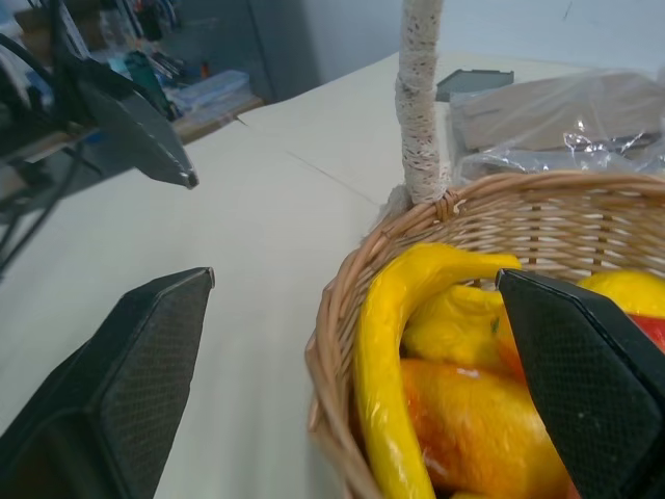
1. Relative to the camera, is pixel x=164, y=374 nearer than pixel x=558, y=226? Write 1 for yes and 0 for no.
1
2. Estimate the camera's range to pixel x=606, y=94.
About 425 mm
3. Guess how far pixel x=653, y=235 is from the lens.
About 226 mm
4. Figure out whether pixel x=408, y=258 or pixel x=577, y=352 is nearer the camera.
Pixel x=577, y=352
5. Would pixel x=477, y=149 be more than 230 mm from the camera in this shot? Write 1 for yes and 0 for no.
1
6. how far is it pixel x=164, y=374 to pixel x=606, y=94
About 511 mm
